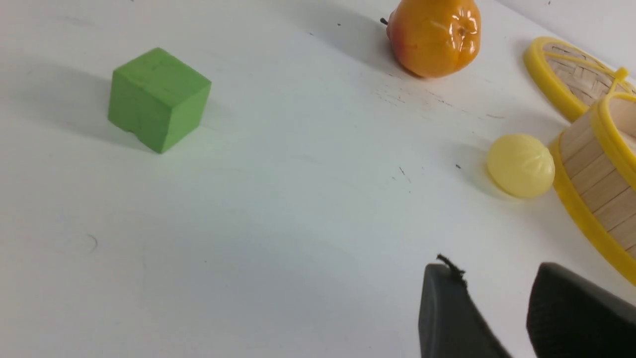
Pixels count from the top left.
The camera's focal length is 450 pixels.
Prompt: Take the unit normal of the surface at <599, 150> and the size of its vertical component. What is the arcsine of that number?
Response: 6°

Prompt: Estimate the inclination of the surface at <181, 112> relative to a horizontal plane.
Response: 90°

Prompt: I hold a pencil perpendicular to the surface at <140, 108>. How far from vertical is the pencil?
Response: 87°

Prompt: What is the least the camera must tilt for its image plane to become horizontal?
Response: 49°

